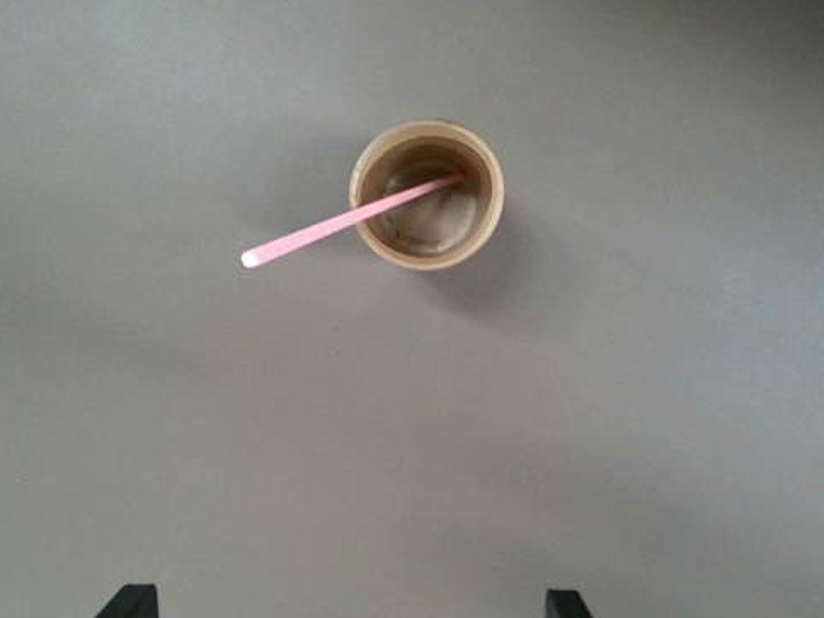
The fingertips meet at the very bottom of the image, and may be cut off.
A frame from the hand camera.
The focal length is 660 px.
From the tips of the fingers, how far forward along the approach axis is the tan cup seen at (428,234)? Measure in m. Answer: 0.317 metres along the approach axis.
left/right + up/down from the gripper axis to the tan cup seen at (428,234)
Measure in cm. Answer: Shift 3.3 centimetres right and 11.5 centimetres up.
